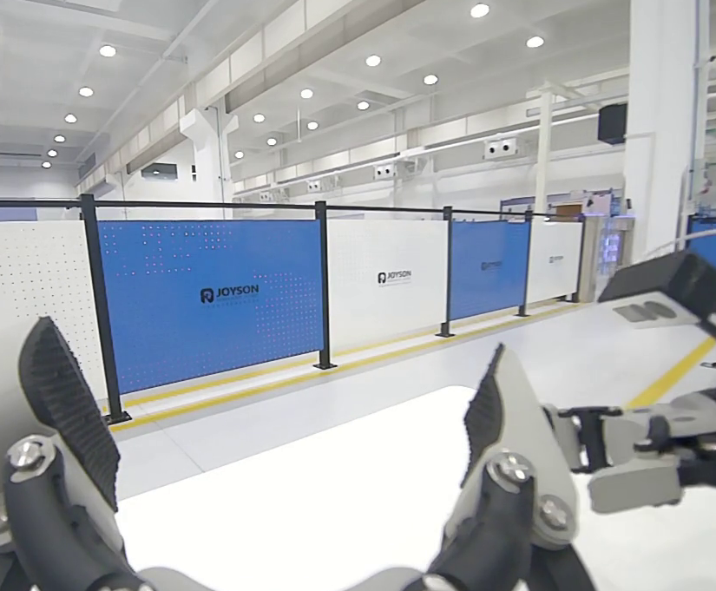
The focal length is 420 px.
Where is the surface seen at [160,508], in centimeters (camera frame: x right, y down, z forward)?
(-24.3, 26.6, 46.4)

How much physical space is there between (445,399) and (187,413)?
1629 mm

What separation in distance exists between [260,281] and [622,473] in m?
2.394

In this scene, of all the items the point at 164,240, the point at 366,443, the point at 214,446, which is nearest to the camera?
the point at 366,443

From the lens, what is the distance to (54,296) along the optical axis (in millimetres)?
1732

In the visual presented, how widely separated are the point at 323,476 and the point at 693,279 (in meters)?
0.464

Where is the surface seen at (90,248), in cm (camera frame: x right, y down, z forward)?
(-126.9, -23.4, 183.0)

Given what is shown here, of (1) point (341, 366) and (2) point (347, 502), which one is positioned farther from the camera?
(1) point (341, 366)

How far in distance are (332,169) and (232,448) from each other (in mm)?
6886

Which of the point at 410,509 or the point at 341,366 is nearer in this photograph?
the point at 410,509

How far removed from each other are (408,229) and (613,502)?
3248mm

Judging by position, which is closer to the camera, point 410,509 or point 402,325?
point 410,509

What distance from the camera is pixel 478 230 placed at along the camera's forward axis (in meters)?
3.994

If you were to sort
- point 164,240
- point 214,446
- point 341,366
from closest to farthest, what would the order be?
point 214,446, point 164,240, point 341,366

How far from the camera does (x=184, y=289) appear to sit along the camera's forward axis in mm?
2178

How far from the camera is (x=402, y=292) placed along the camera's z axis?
3.454 meters

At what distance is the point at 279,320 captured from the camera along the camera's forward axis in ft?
8.641

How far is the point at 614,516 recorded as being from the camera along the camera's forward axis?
496 millimetres

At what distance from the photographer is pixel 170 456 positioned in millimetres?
1631

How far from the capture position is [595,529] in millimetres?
473

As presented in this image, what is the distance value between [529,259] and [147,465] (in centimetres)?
414.7

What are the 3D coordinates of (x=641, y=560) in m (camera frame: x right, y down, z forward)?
(0.289, 0.267, 0.424)

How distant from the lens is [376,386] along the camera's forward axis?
256.0cm
